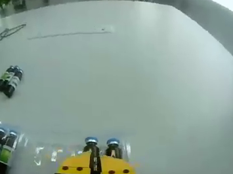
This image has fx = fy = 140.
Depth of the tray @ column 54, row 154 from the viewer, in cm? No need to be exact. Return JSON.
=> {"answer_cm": 15}
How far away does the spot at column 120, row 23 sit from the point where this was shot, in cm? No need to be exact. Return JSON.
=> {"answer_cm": 47}
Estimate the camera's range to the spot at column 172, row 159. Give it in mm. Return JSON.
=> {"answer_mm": 153}
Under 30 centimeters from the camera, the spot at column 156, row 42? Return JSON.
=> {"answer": false}
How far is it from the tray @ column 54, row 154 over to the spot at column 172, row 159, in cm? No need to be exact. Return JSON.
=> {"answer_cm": 15}
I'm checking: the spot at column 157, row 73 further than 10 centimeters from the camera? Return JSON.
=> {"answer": true}
